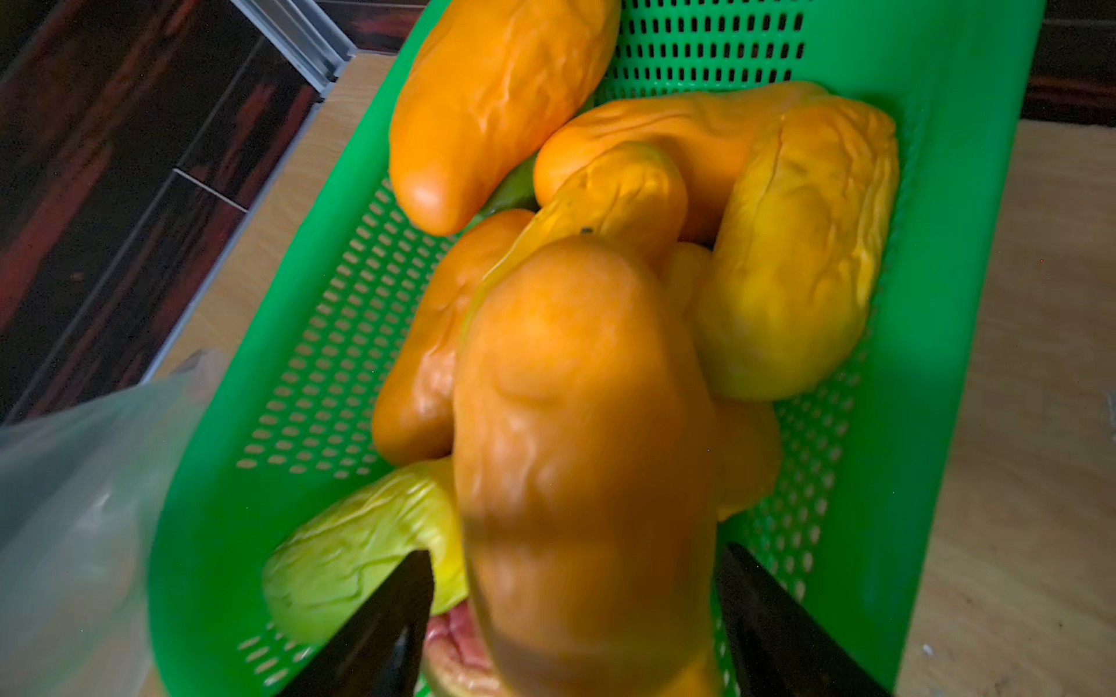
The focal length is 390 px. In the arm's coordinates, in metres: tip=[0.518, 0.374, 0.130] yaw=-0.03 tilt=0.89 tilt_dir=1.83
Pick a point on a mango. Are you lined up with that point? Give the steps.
Mango: pixel (579, 452)
Spot straight below the gripper: (567, 568)
Offset right in the image ≈ 0.009 m
Offset up in the image ≈ 0.023 m
Image right, in the arm's axes = (cos(yaw), sin(yaw)) = (cos(-0.03), sin(-0.03)) = (1.000, -0.030)
Image up, in the arm's axes = (-sin(yaw), cos(yaw)) = (0.030, 1.000)
Move = offset right × image right + offset up × image up = 0.009 × (1.000, -0.030) + 0.023 × (0.030, 1.000) = (0.010, 0.023) m
Goal = tip + move = (0.518, 0.374) + (0.010, 0.023) = (0.528, 0.397) m
Distance to move = √(0.010² + 0.023²) = 0.025 m
Lined up (within 0.02 m)? 0.025 ≥ 0.02, so no
